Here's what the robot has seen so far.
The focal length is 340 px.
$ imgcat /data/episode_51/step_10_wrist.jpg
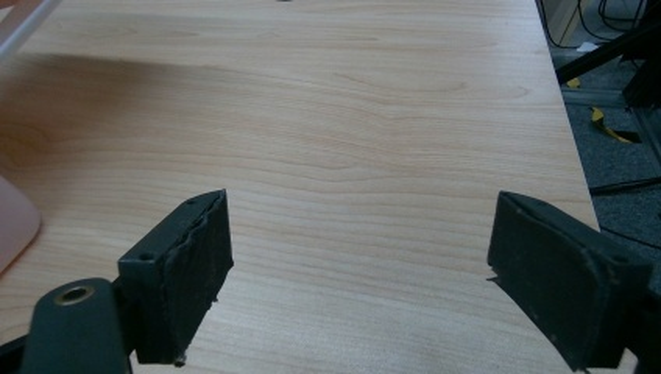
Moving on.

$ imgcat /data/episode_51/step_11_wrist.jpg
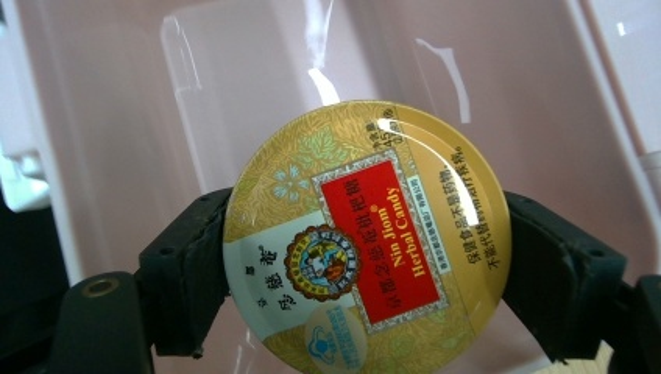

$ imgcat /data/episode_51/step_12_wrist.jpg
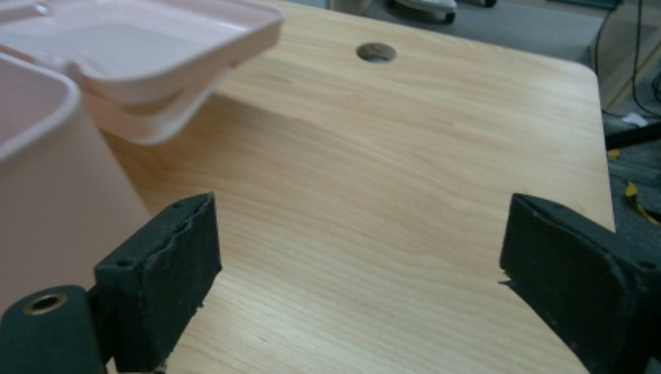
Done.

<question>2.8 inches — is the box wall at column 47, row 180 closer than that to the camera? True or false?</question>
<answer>False</answer>
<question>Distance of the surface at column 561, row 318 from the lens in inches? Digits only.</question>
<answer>3</answer>
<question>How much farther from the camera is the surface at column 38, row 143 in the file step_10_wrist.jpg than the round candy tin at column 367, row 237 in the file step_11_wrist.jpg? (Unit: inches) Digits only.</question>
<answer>7</answer>
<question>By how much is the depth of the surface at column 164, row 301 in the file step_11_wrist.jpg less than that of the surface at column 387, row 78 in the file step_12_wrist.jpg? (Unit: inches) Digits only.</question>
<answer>13</answer>
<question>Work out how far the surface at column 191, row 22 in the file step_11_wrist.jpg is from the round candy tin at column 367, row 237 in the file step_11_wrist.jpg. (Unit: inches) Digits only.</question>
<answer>8</answer>
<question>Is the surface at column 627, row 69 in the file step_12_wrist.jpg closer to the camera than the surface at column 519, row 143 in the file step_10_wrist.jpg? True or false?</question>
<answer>False</answer>
